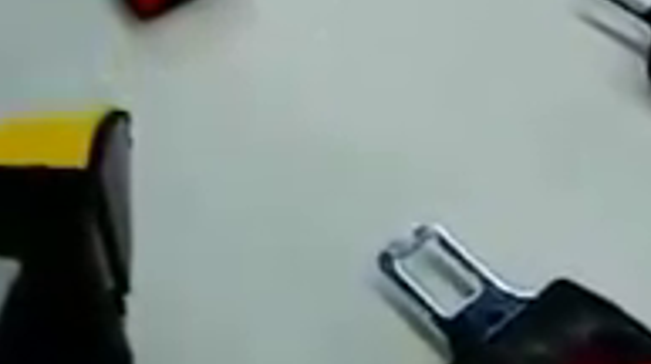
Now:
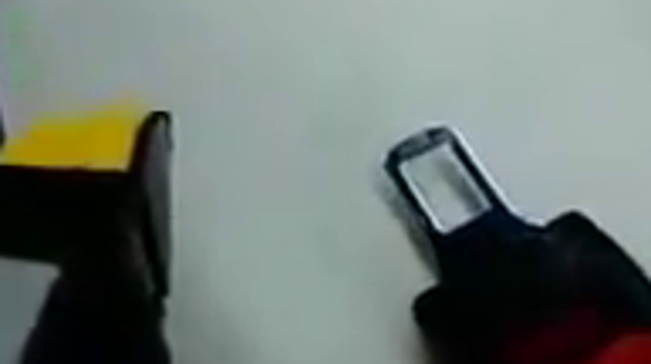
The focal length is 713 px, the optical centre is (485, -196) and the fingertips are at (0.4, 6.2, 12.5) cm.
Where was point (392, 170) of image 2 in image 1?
[386, 269]
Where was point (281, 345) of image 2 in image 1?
out of view
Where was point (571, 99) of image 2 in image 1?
[531, 184]
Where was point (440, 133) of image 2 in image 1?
[424, 231]
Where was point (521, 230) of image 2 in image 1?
[515, 303]
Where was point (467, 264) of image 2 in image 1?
[474, 340]
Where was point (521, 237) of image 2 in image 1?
[516, 309]
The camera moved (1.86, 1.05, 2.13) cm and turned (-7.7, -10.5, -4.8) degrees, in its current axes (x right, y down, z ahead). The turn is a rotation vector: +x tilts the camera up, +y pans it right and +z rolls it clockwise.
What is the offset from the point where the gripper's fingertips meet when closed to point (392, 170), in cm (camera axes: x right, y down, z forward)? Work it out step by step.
Same point in image 1: (386, 269)
Lens distortion: too large to triangulate
Depth by eye ≈ 16.8 cm
Right of the camera ≈ -2.4 cm
Down from the camera ≈ 9.6 cm
From the fingertips = (right, down, depth) - fingertips = (-2.4, 9.6, 16.8) - (0.4, 6.2, 12.5) = (-2.8, 3.4, 4.3) cm
Between the fingers? no
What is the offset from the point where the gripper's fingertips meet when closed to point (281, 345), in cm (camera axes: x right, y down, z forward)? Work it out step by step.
Same point in image 1: out of view, so can't triangulate
Depth by eye ≈ 13.3 cm
Right of the camera ≈ -5.0 cm
Down from the camera ≈ 13.4 cm
From the fingertips = (right, down, depth) - fingertips = (-5.0, 13.4, 13.3) - (0.4, 6.2, 12.5) = (-5.4, 7.2, 0.8) cm
Between the fingers? no
